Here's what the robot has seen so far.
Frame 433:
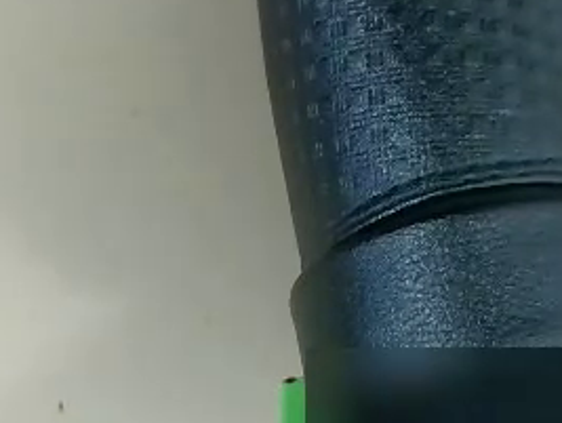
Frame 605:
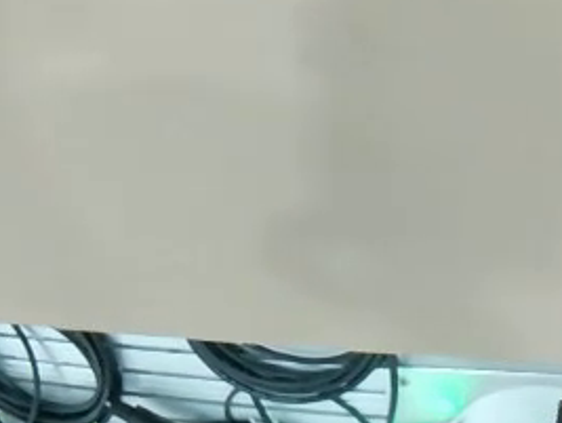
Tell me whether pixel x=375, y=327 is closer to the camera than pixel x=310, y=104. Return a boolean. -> False
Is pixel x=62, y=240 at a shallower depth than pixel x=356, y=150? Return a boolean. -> False
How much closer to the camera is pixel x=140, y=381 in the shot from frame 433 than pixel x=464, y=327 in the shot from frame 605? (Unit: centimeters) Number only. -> 11
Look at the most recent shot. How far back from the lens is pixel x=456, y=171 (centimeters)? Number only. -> 31
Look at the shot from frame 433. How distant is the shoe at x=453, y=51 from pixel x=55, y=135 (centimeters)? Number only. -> 13
